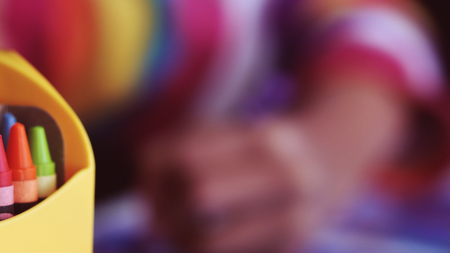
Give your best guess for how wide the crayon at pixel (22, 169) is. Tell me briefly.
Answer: For the crayon at pixel (22, 169), the width is 0.008 meters.
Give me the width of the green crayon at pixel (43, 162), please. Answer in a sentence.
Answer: To fit around the green crayon at pixel (43, 162), the fingers should spread 0.007 meters.
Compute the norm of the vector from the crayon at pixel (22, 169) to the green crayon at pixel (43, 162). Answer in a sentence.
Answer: The green crayon at pixel (43, 162) lies at a distance from the crayon at pixel (22, 169) of about 0.013 meters.
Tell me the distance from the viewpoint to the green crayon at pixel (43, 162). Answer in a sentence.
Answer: The camera is separated from the green crayon at pixel (43, 162) by 0.266 meters.
